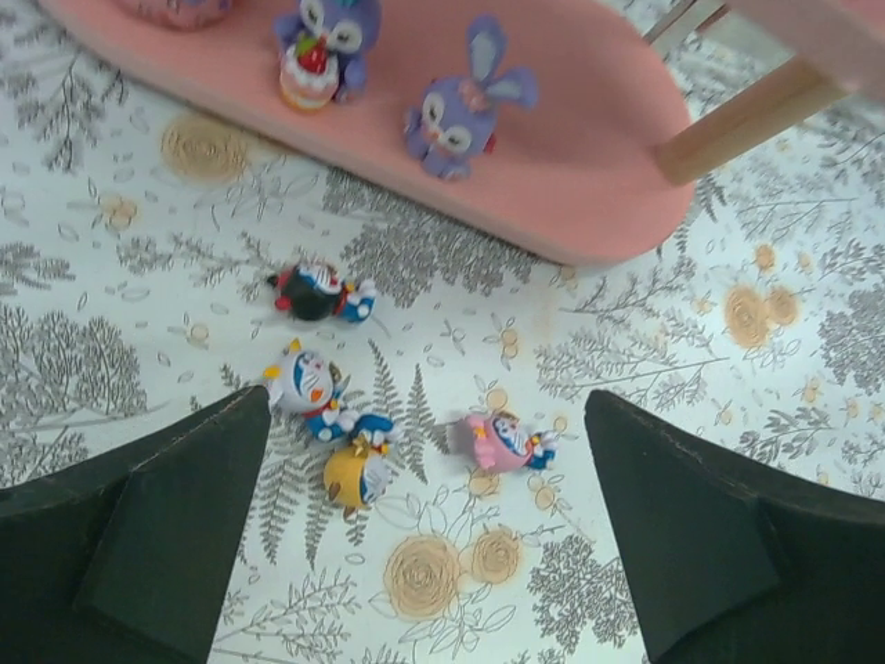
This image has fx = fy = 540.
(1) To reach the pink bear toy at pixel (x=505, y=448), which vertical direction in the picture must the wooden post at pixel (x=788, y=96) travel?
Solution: down
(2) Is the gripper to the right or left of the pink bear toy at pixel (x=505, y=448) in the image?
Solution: left
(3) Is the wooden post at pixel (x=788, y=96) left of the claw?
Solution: No.
